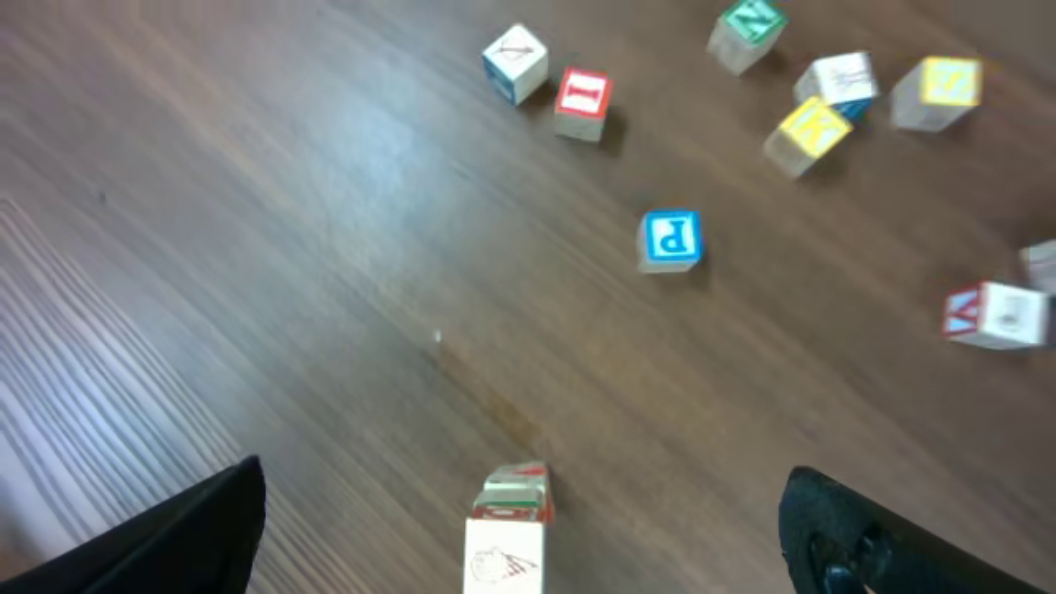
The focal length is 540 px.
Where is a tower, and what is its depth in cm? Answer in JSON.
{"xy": [513, 532], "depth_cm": 20.3}
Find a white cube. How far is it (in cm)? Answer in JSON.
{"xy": [515, 61], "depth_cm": 33.6}
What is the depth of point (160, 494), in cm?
33.4
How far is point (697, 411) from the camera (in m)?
0.32
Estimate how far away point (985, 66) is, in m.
0.35
